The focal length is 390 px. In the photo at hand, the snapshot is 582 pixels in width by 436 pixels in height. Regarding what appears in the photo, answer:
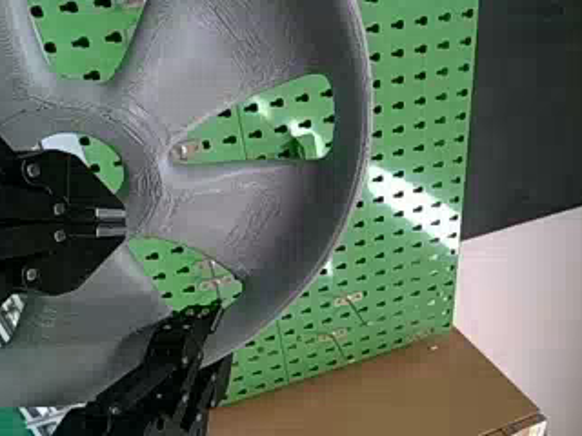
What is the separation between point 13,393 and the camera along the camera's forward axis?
23.0 centimetres

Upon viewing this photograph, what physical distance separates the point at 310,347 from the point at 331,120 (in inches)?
22.65

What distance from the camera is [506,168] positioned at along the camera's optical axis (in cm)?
103.9

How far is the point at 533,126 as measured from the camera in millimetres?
1006

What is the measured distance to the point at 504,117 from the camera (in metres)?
0.969

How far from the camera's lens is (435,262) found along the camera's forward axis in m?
1.010

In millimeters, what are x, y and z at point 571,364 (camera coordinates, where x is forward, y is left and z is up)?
(1565, -1111, -580)

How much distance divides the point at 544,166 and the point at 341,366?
775 mm

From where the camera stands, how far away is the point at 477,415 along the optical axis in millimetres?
969

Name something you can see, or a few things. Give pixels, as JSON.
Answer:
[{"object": "hub", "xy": [144, 168]}]

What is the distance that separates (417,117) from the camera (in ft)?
2.700

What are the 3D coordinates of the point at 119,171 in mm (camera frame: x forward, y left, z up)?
(699, 310, 84)

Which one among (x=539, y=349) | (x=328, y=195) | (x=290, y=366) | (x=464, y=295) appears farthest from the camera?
(x=539, y=349)

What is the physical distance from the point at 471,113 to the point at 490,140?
9.9cm

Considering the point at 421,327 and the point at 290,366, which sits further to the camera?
the point at 421,327

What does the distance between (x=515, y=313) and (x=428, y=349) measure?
43.6 centimetres

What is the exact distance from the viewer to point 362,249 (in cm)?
92.4

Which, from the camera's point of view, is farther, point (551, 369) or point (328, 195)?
point (551, 369)
